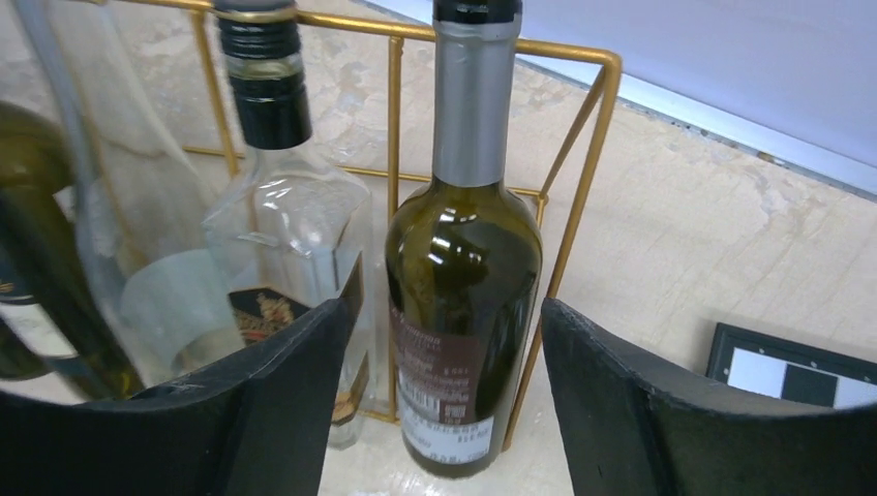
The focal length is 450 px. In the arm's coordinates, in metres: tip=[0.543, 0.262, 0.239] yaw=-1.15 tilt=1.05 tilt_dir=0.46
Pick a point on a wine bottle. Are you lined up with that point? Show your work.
Wine bottle: at (465, 269)
Going straight down, the gripper lands at: (452, 341)
Gap right in the image ~ 0.007 m
Gap up in the image ~ 0.028 m
Image right, in the arm's axes = (cos(yaw), sin(yaw)) = (cos(-1.15), sin(-1.15)) = (0.408, -0.913)
Image up, in the arm's axes = (-sin(yaw), cos(yaw)) = (0.913, 0.408)
Move = gap right * image right + gap up * image up = 0.007 * (0.408, -0.913) + 0.028 * (0.913, 0.408) = (0.028, 0.005) m
Target = tip + move = (0.543, 0.262) + (0.028, 0.005) = (0.571, 0.267) m
Distance to move = sqrt(0.028**2 + 0.005**2) = 0.028 m
Lined up (within 0.02 m)? 0.028 >= 0.02, so no
